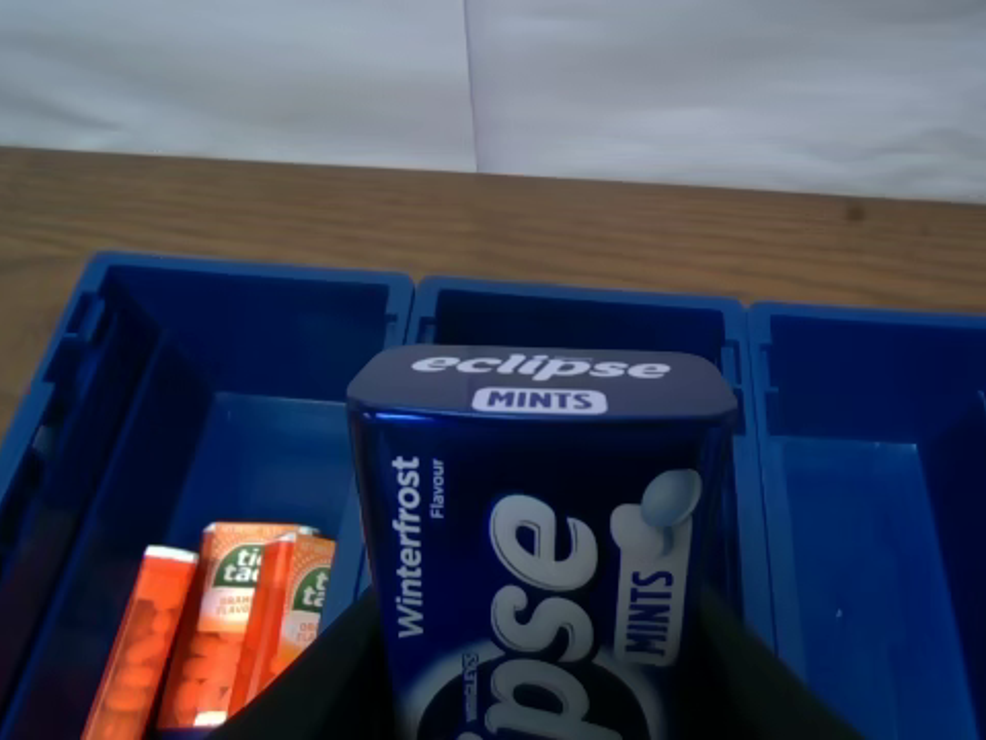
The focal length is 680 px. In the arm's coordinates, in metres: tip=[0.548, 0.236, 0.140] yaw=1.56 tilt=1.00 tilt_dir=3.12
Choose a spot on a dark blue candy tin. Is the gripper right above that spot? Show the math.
Dark blue candy tin: pixel (541, 473)
Going straight down, the gripper lands at: (554, 583)
Gap right in the picture ≈ -0.003 m
Gap up in the picture ≈ 0.001 m
Picture right, in the arm's axes = (cos(yaw), sin(yaw)) = (cos(1.56), sin(1.56)) = (0.011, 1.000)
Picture up, in the arm's axes = (-sin(yaw), cos(yaw)) = (-1.000, 0.011)
Move = gap right * picture right + gap up * picture up = -0.003 * (0.011, 1.000) + 0.001 * (-1.000, 0.011) = (-0.001, -0.003) m
Goal = tip + move = (0.548, 0.236) + (-0.001, -0.003) = (0.547, 0.233) m
Length of the move = sqrt((-0.001)^2 + (-0.003)^2) = 0.003 m
Lined up (within 0.02 m)? 0.003 < 0.02, so yes
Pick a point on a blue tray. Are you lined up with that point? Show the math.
Blue tray: pixel (919, 327)
Going straight down, the gripper lands at: (554, 583)
Gap right in the picture ≈ 0.111 m
Gap up in the picture ≈ 0.094 m
Picture right, in the arm's axes = (cos(yaw), sin(yaw)) = (cos(1.56), sin(1.56)) = (0.011, 1.000)
Picture up, in the arm's axes = (-sin(yaw), cos(yaw)) = (-1.000, 0.011)
Move = gap right * picture right + gap up * picture up = 0.111 * (0.011, 1.000) + 0.094 * (-1.000, 0.011) = (-0.093, 0.112) m
Goal = tip + move = (0.548, 0.236) + (-0.093, 0.112) = (0.455, 0.348) m
Length of the move = sqrt((-0.093)^2 + 0.112^2) = 0.146 m
Lined up (within 0.02 m)? 0.146 >= 0.02, so no
